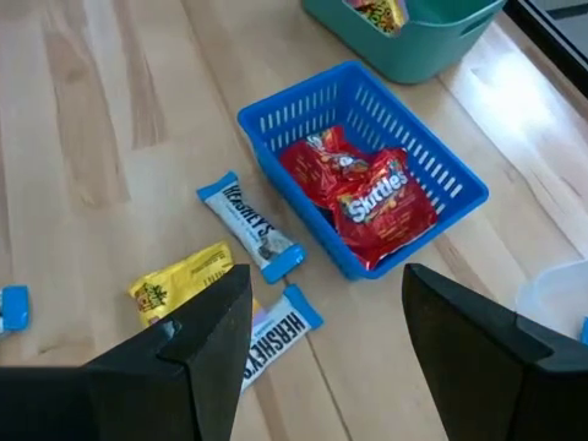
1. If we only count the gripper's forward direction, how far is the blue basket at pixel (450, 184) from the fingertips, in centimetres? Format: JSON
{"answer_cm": 18.5}
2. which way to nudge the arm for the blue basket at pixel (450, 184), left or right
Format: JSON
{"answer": "right"}
